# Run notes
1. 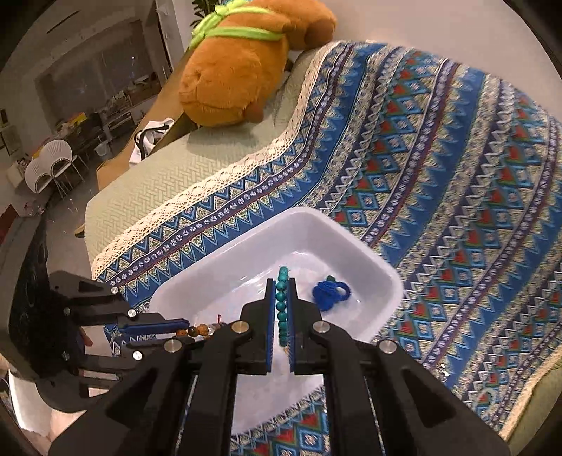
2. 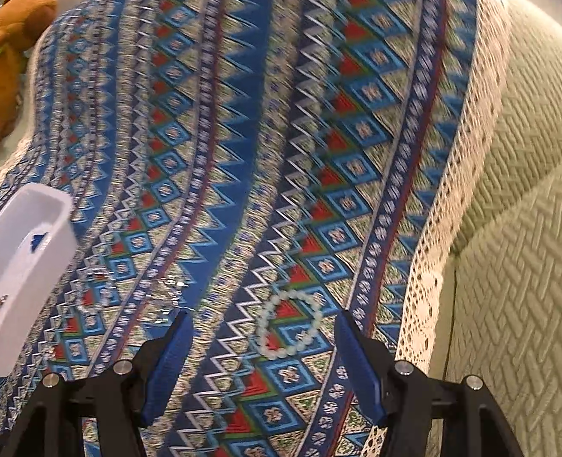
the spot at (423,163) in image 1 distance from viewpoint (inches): 10.4
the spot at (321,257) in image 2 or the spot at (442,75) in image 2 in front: spot at (442,75) in image 2
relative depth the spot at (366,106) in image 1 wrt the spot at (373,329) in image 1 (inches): 4.3
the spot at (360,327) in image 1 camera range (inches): 8.8
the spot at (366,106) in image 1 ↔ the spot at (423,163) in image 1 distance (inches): 5.6
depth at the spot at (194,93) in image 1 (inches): 12.9
